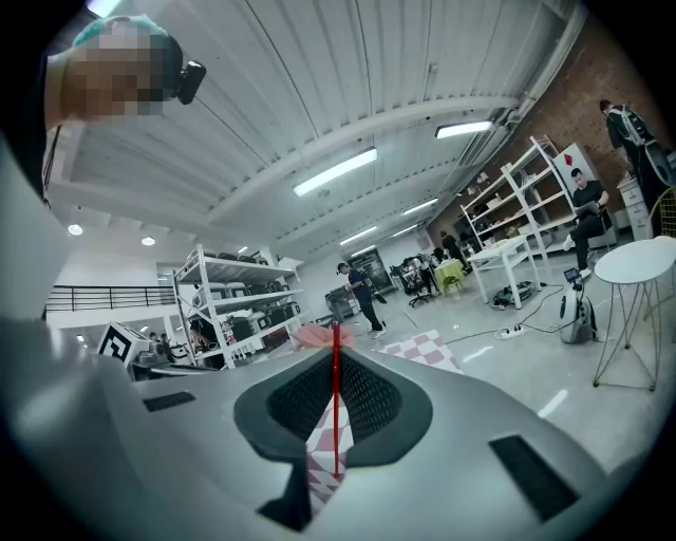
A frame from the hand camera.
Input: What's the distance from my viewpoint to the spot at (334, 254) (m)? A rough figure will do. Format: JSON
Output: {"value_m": 5.83}
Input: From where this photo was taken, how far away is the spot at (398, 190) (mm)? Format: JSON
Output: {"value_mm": 3552}
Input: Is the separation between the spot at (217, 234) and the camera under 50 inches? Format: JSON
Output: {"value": false}
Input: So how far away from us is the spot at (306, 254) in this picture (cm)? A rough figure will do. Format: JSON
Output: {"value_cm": 568}
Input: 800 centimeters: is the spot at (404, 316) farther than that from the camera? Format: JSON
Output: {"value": false}
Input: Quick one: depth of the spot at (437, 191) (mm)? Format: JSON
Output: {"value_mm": 4468}
